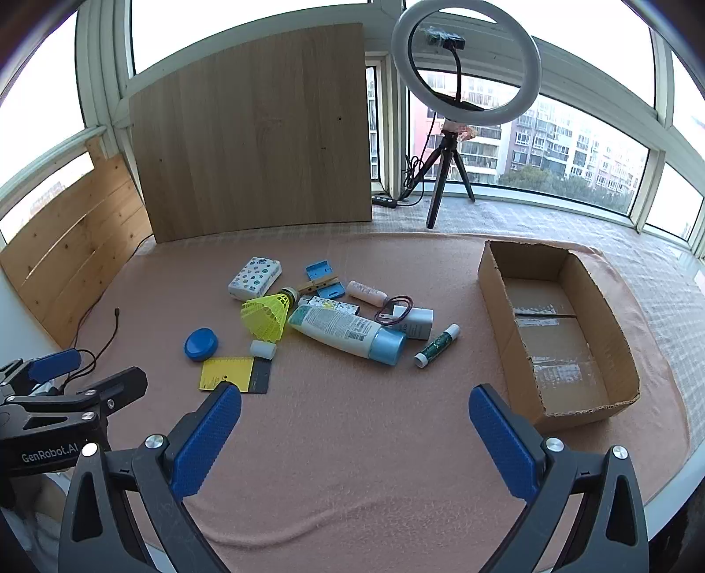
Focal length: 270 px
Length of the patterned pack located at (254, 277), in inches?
3.2 in
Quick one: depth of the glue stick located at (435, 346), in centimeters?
29.3 cm
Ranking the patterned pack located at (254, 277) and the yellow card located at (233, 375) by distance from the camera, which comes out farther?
the patterned pack
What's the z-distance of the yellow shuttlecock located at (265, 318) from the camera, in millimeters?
310 mm
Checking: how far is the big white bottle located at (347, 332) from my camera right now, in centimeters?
30.0 cm
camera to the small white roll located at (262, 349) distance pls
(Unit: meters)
0.309 m
